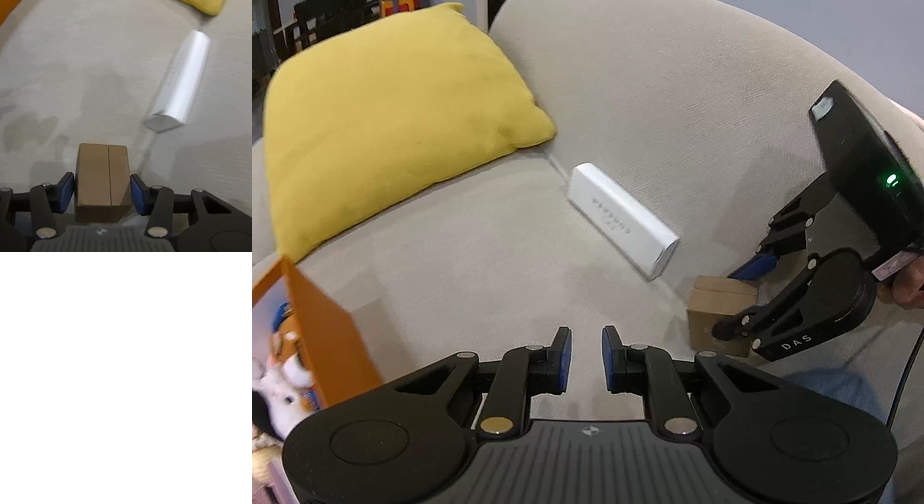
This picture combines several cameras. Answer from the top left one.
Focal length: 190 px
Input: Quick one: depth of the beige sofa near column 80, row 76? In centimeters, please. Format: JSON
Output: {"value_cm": 22.8}
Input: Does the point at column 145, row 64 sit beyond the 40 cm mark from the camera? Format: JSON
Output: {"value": false}
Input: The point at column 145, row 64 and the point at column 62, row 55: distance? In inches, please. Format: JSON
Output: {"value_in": 4.3}
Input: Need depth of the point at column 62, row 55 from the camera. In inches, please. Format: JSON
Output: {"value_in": 9.3}
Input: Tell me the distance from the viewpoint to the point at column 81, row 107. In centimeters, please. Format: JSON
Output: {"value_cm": 21.8}
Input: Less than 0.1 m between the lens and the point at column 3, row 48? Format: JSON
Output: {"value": false}
